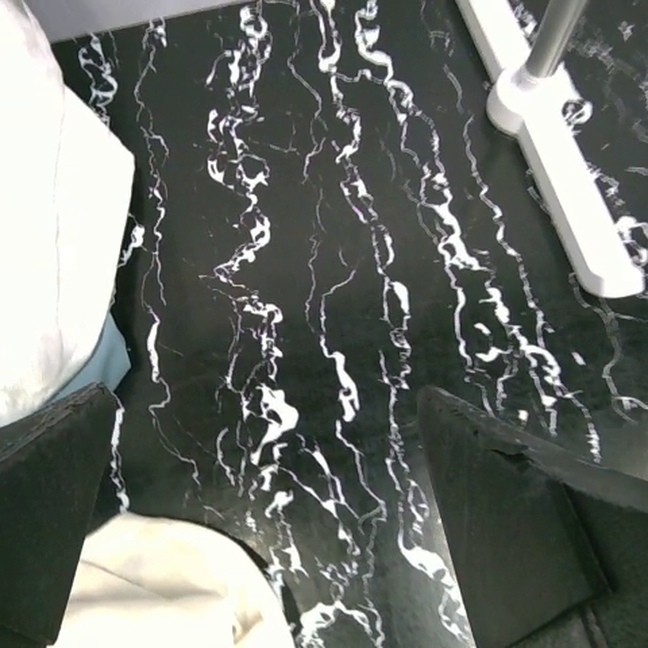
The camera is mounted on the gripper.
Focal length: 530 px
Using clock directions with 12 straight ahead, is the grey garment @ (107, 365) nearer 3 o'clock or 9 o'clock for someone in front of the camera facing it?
3 o'clock
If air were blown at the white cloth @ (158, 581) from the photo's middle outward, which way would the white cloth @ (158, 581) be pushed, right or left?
left
